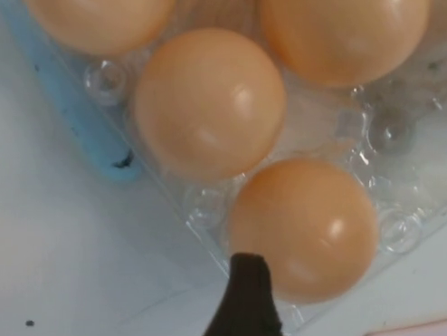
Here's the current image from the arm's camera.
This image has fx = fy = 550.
Depth of the blue strip located at x=78, y=124 from the viewer? No need to be exact. Answer in a sentence. Answer: The distance between the lens and the blue strip located at x=78, y=124 is 199 mm.
Is the distance from the camera to the spot at pixel x=83, y=280 smaller than the distance from the camera to the egg located at x=303, y=229? Return a boolean. Answer: False
camera to the spot at pixel x=45, y=4 distance pls
No need to be exact. Answer in a sentence. Answer: In camera coordinates, the spot at pixel x=45, y=4 has a depth of 152 mm.
Of the spot at pixel x=331, y=314 and the spot at pixel x=202, y=43, which is a longer way from the camera? Answer in a sentence. Answer: Depth comparison of the spot at pixel x=331, y=314 and the spot at pixel x=202, y=43: the farther is the spot at pixel x=331, y=314.
